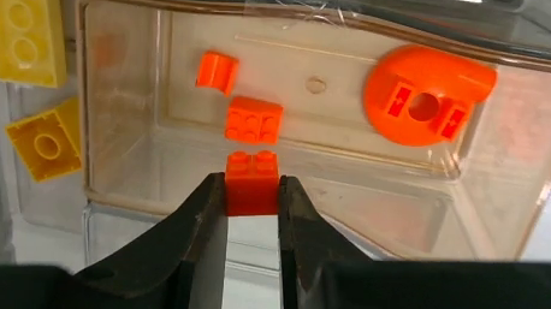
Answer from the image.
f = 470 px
The container at pixel <327, 180> sits 0.23 metres from the camera.
The small orange lego at pixel <252, 168> lies at roughly 0.14 metres from the camera.
